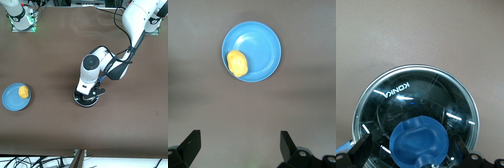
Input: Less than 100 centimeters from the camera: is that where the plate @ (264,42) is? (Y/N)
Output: Y.
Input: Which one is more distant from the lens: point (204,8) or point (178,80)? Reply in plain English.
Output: Point (178,80), it's more distant.
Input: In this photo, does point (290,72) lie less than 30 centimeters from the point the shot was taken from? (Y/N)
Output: N.
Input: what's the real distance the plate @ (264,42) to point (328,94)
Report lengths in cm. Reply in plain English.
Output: Roughly 30.7 centimeters.
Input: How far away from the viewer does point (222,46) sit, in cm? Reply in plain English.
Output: Maybe 45.2 centimeters.
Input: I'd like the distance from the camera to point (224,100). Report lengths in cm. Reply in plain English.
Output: 53.4 centimeters from the camera.
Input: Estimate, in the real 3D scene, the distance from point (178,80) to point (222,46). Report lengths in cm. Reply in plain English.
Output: Straight line: 22.9 centimeters.
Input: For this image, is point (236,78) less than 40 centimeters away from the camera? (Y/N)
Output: N.
